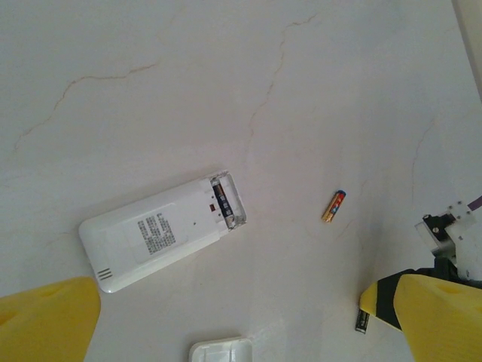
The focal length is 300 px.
Camera view: the remote at pixel x=162, y=234 left or right of the gripper? Tell me briefly.
From what I can see, left.
